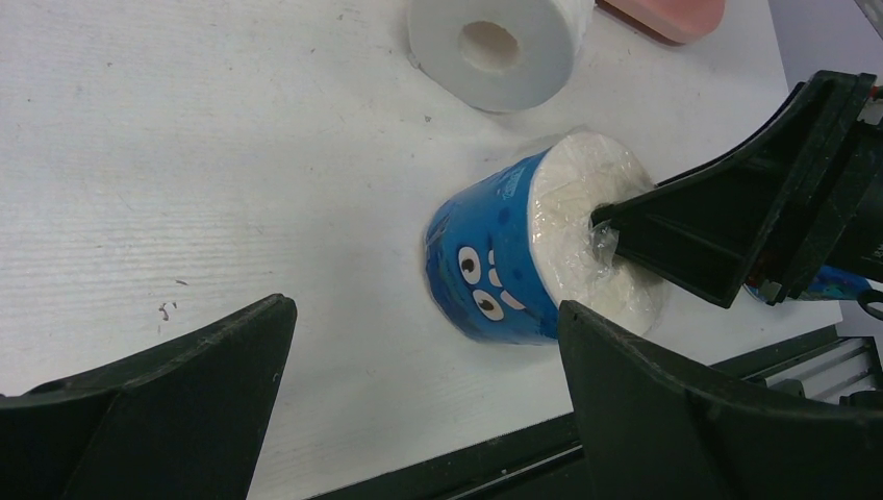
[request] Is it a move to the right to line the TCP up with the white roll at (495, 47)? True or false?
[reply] true
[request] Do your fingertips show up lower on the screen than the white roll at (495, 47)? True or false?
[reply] true
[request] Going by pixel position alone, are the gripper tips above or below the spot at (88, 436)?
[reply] above
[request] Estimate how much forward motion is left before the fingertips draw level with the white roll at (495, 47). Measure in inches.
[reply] 7.9 in
